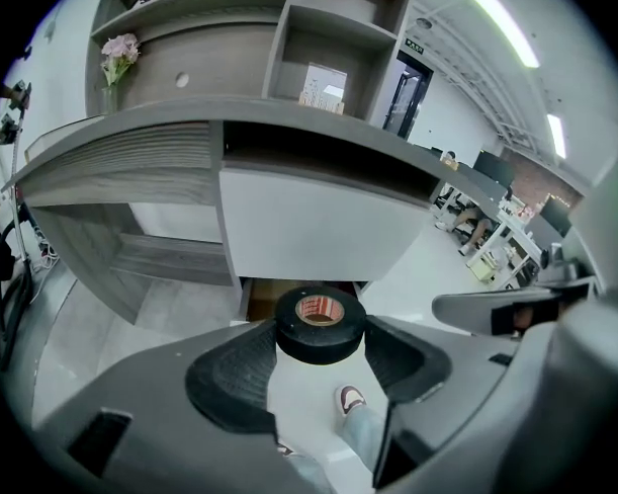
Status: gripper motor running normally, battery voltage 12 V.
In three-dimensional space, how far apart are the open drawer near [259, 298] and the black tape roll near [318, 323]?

about 18.6 cm

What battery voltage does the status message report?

The reported battery voltage is 12 V.

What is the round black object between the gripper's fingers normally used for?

Wrapping or sticking things together

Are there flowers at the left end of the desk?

Yes, there are flowers at the left end of the desk.

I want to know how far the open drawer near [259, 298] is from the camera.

about 26.4 cm

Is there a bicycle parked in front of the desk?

No, there is no bicycle in front of the desk.

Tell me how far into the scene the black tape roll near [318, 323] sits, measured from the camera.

about 10.8 cm

